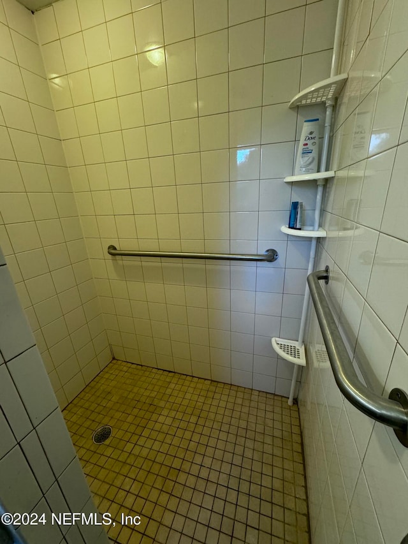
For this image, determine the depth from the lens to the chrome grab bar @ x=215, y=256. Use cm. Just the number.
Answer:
142.6
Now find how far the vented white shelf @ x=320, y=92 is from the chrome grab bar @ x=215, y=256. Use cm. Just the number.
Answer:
87.3
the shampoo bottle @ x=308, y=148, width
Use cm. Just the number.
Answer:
8.9
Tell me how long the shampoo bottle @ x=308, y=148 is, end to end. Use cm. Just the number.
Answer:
24.8
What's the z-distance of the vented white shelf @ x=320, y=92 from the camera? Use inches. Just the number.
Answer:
40.1
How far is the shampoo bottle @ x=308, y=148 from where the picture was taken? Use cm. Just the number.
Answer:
113.6
